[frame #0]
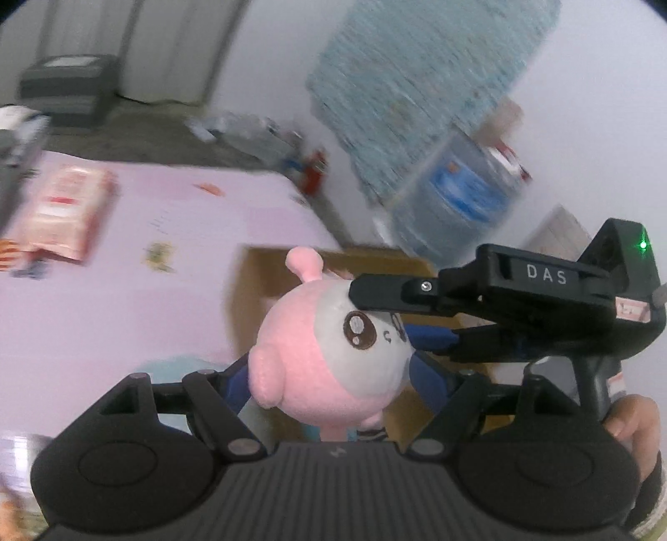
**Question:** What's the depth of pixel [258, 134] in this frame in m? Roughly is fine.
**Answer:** Approximately 1.61 metres.

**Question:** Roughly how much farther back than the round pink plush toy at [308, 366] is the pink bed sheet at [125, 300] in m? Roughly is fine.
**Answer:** The pink bed sheet at [125, 300] is farther by 0.20 metres.

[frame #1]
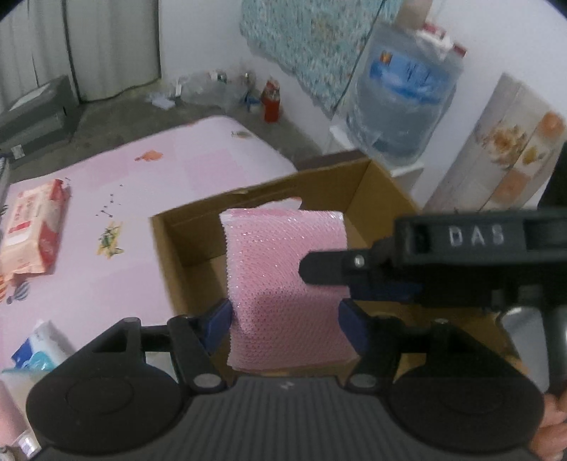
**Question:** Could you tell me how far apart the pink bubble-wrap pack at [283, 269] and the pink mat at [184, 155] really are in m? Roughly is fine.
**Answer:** Roughly 0.41 metres.

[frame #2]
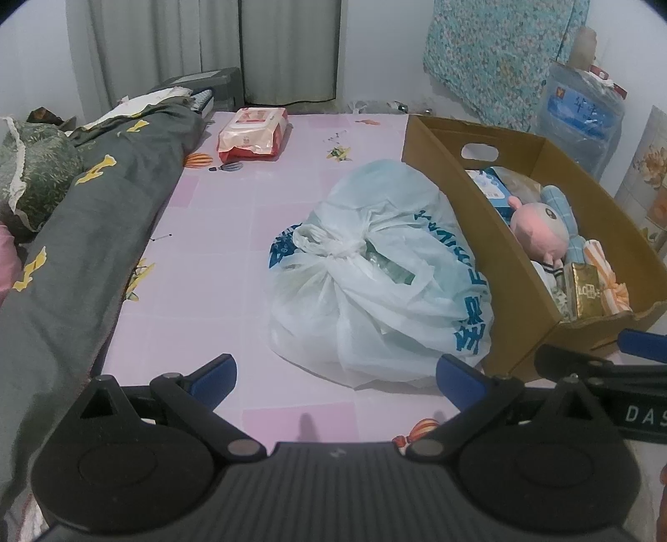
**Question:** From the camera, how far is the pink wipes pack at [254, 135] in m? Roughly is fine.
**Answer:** Its depth is about 0.50 metres.

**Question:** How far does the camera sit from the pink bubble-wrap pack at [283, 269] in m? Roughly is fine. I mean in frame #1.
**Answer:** Close to 0.15 metres.

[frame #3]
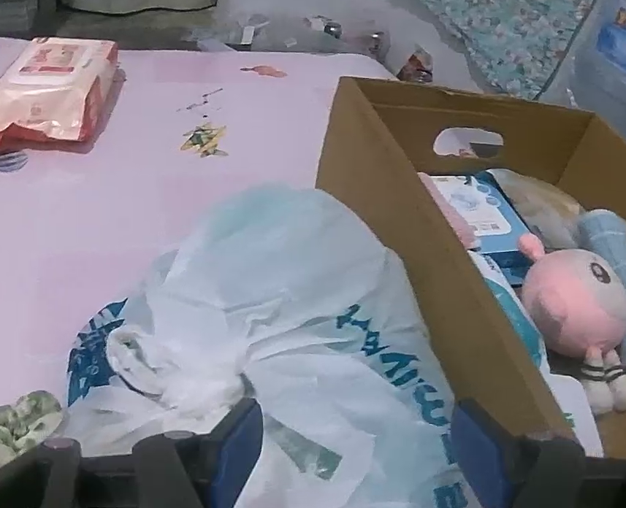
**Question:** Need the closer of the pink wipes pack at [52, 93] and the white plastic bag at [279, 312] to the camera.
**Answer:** The white plastic bag is closest.

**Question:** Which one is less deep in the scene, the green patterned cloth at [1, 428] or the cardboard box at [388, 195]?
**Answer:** Looks like the green patterned cloth.

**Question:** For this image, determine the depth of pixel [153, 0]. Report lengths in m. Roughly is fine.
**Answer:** Pixel [153, 0] sits about 2.13 metres away.

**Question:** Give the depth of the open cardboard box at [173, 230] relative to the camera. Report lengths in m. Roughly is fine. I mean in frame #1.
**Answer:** 0.26 metres or so.

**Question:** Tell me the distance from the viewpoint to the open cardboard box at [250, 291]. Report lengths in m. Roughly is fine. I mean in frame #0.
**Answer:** Roughly 0.31 metres from the viewpoint.

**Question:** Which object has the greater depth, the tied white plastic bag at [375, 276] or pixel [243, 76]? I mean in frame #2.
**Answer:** Pixel [243, 76], it's more distant.

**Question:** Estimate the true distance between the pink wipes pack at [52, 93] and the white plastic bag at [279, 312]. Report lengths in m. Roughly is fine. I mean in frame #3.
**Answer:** About 0.37 metres apart.

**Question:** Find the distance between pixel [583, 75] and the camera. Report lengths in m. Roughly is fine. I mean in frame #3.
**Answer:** That's 0.84 metres.

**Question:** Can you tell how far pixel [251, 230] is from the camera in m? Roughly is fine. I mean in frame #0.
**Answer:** The camera is 0.52 metres from pixel [251, 230].

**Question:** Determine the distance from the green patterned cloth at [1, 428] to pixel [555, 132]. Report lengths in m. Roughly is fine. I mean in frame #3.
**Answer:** About 0.53 metres apart.

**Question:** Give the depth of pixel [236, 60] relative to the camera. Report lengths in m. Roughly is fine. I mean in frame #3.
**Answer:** It's roughly 0.70 metres from the lens.

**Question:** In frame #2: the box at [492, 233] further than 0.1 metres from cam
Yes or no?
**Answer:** yes

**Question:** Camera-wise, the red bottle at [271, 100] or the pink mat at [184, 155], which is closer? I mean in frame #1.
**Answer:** It looks like the pink mat is nearer.

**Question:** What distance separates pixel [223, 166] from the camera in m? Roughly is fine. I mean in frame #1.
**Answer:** 0.46 metres or so.

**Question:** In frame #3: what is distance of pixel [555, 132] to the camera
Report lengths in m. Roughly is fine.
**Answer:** Pixel [555, 132] sits about 0.51 metres away.

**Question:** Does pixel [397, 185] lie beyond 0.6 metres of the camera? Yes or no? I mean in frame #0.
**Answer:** yes

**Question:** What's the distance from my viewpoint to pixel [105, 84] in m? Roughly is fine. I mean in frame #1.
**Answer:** About 1.41 metres.

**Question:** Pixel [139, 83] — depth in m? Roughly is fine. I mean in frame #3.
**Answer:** Pixel [139, 83] sits about 0.60 metres away.

